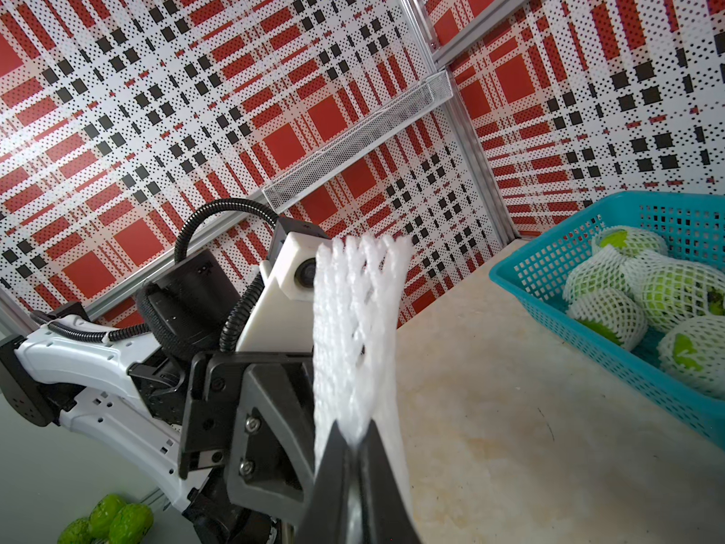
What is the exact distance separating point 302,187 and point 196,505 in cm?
52.1

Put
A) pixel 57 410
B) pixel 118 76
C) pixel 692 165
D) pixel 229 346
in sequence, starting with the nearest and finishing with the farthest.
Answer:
pixel 229 346 → pixel 57 410 → pixel 692 165 → pixel 118 76

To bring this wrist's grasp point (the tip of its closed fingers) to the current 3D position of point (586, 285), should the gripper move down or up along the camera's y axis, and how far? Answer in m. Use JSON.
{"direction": "up", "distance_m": 0.031}

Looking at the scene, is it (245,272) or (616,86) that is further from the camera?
(245,272)

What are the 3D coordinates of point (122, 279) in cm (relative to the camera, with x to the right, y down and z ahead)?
(-51.3, 1.5, 61.8)

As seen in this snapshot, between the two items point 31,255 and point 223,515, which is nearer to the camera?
point 223,515

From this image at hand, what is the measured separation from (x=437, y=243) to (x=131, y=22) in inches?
30.95

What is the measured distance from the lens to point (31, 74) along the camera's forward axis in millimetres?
505

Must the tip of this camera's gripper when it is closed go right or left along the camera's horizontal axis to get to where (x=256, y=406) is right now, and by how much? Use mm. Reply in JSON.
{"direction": "left", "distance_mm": 49}

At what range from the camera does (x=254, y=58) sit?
2.030 ft

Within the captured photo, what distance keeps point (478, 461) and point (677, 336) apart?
0.253 meters

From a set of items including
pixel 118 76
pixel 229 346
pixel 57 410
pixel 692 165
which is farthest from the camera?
pixel 118 76

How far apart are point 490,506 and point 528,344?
9.68 inches

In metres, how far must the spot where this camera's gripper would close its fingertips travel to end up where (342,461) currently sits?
0.019

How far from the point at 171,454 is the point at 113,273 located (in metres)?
0.419

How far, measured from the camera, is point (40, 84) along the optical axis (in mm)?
511

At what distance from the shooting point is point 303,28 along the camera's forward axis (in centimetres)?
64.0

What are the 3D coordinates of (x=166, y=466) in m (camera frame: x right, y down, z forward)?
(-0.253, 0.233, 0.380)

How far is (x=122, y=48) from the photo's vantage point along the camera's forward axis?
54.1 cm

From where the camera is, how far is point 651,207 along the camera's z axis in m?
0.492

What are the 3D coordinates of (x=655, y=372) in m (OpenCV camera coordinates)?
(0.256, 0.082, 0.284)

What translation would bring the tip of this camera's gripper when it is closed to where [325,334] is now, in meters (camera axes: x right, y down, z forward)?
(-0.007, -0.030, 0.005)

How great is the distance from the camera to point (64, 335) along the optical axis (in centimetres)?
32.4

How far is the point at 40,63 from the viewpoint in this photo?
1.662 feet

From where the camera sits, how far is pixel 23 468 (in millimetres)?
631

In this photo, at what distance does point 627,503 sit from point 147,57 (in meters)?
0.928
